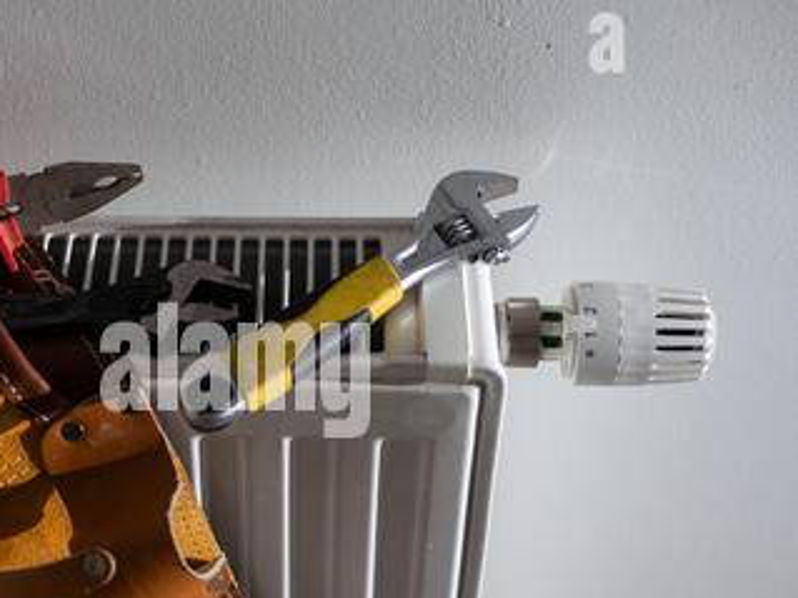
How long is the yellow handled wrench seen at x=368, y=293 please?

roughly 0.185 metres

I'd like the distance from the camera to the yellow rubber grip.

roughly 0.931 metres

